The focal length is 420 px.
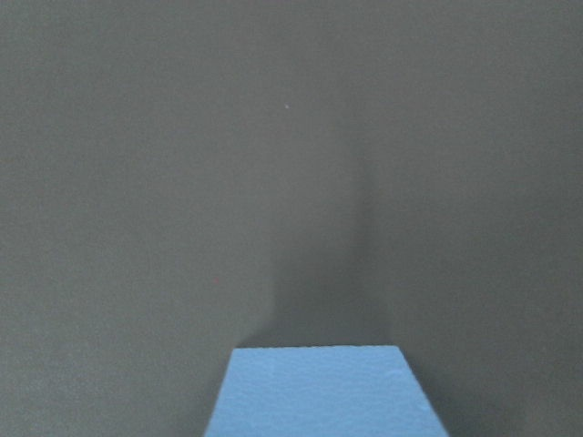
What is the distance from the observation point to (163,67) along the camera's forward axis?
146 mm

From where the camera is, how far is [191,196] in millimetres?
152

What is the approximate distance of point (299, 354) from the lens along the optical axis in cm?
14.5

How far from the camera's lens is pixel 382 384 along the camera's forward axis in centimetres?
12.3

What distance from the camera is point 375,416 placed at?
10.6 cm

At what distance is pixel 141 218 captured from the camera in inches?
6.03

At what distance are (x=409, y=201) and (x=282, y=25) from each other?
7.5 cm

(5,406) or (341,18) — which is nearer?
(341,18)

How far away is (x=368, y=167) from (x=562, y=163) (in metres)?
0.068

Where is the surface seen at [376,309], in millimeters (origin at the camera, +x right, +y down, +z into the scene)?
(31, 33, 156)

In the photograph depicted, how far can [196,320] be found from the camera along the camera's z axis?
0.517ft

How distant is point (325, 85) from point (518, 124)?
0.224 feet

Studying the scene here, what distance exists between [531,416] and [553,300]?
1.79 inches

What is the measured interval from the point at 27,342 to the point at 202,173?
94 mm

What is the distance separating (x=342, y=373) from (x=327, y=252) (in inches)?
1.68

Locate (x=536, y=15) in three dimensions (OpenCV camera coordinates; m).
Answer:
(0.083, -0.069, 0.142)

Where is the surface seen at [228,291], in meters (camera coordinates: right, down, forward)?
(-0.023, 0.026, 0.156)

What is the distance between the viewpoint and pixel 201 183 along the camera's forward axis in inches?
5.95

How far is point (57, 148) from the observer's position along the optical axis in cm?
15.1
